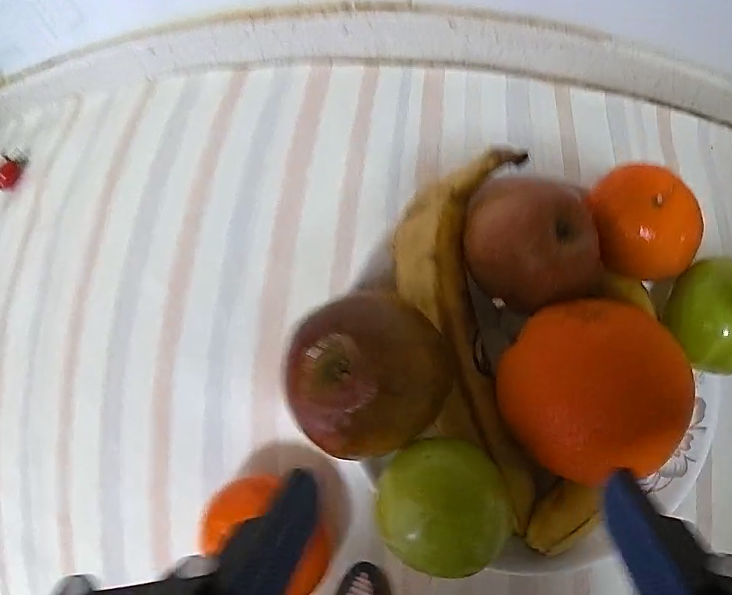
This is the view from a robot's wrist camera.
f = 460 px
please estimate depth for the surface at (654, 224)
0.179 m or so.

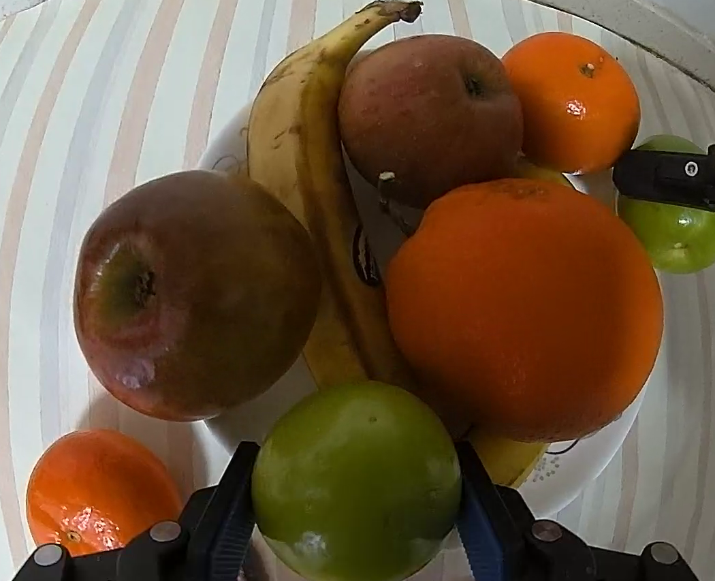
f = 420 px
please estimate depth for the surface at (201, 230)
0.082 m or so.

